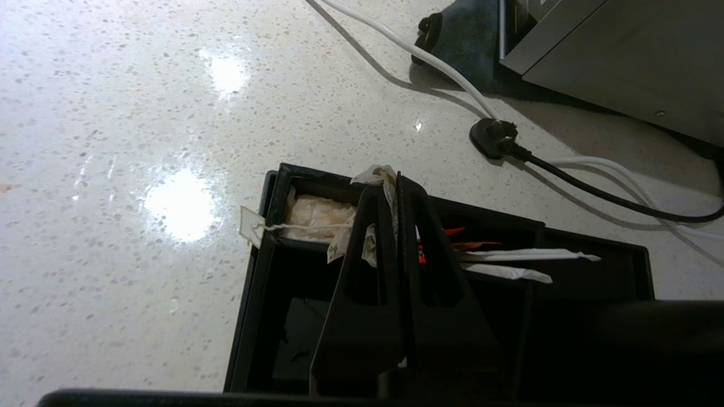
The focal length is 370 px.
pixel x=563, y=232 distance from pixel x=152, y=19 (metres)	0.382
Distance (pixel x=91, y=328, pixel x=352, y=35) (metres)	0.296
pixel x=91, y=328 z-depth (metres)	0.214
